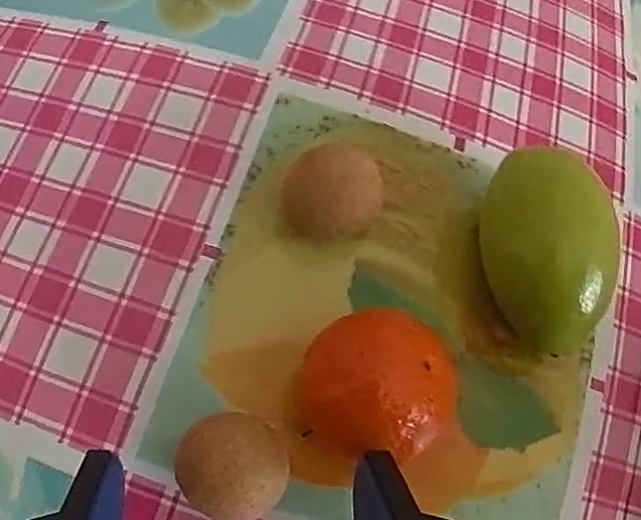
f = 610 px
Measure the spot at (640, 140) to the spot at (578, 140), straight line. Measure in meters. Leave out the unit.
0.03
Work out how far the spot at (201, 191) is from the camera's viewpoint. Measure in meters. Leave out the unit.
0.17
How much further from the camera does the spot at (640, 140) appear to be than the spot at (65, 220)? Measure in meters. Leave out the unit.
0.04
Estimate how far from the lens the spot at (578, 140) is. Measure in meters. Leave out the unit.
0.20
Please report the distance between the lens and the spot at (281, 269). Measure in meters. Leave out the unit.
0.16
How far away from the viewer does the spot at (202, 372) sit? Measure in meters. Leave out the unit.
0.15
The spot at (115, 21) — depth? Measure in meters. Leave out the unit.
0.19
